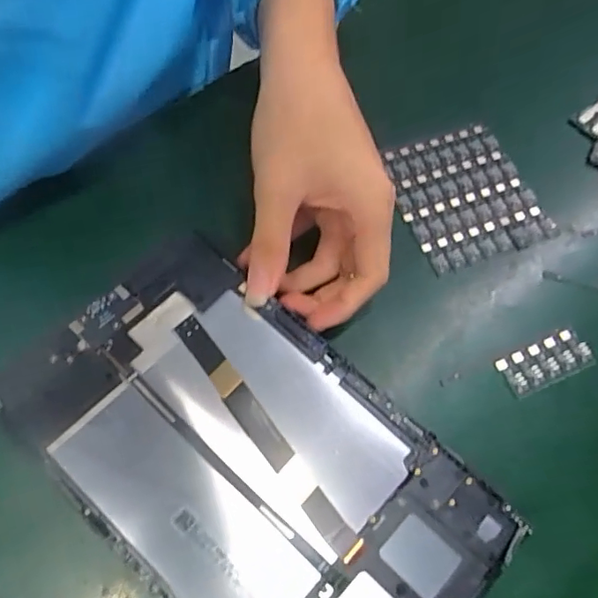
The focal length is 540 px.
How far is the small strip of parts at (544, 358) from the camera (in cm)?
32.5
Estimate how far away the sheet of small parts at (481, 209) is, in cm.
37.7
